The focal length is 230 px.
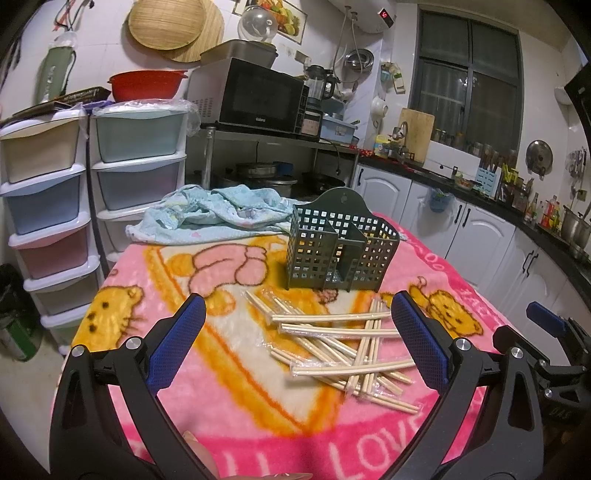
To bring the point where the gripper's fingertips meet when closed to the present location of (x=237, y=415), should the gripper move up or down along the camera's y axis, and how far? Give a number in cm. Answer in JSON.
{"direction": "down", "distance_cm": 13.9}

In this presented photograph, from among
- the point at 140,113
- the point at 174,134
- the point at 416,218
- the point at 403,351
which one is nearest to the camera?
the point at 403,351

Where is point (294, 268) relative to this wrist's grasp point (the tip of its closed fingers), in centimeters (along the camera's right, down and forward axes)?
(-0.2, 1.7, 22.3)

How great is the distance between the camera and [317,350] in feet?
0.835

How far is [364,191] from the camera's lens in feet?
5.222

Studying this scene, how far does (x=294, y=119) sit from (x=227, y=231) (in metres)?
0.690

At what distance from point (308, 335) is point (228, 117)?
0.741 m

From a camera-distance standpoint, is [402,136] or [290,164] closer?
[290,164]

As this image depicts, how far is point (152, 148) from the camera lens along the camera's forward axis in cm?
57.7

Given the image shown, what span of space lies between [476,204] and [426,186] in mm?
370

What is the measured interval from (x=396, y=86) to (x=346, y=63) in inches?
21.35

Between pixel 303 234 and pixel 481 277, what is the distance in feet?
5.043

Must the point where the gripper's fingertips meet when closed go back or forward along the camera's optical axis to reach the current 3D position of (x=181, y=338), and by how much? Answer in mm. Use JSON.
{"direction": "back", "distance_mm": 48}

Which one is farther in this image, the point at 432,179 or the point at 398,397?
the point at 432,179

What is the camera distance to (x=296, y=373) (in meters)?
0.197

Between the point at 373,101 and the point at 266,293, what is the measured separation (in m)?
1.892

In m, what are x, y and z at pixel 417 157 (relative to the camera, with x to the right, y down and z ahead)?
(1.067, -0.687, 1.712)

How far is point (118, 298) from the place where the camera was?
0.824 feet

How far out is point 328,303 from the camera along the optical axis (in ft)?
1.139

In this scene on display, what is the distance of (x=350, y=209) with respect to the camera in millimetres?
396

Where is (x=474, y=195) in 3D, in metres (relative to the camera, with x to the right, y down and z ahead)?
(1.199, -0.268, 1.163)

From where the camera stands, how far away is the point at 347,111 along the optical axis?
1.744 meters

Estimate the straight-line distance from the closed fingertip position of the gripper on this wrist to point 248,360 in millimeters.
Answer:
156

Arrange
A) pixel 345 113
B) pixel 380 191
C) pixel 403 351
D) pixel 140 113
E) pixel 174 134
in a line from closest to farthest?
pixel 403 351, pixel 140 113, pixel 174 134, pixel 380 191, pixel 345 113

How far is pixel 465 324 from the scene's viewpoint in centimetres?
32.6

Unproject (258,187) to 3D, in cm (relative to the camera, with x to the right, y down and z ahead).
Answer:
(-17.6, -22.9, 105.2)

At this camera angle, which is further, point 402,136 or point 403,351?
point 402,136
